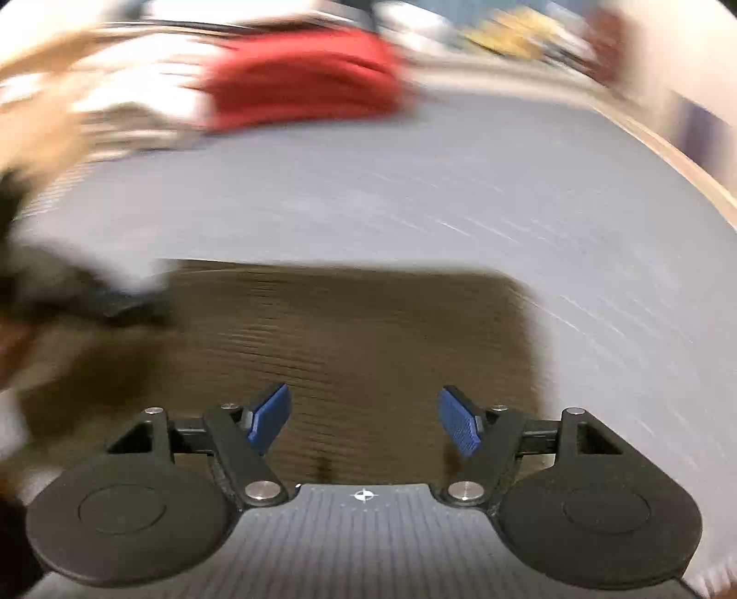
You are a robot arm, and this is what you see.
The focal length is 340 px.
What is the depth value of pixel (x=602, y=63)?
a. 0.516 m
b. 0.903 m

b

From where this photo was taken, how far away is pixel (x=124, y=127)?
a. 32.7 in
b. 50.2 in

a

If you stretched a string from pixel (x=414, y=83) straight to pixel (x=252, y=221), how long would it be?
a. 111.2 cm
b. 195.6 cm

a

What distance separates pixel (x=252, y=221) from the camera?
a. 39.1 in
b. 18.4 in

b

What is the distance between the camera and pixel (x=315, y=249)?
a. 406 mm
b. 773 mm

a

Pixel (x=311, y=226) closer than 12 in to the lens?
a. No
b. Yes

a

